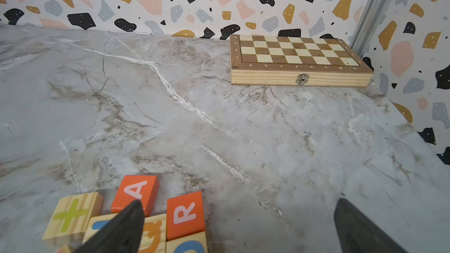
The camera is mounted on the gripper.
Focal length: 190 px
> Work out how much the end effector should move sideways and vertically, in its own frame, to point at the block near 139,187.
Left by 0.092m, then down by 0.057m.
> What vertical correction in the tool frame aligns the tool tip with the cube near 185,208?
Down by 0.065m.
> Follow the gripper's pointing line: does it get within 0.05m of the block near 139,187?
No.
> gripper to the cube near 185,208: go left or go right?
Left.
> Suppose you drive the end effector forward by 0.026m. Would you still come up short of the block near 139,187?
Yes.
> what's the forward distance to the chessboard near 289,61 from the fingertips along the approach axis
Approx. 0.258m.
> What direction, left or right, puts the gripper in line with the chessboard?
Right.
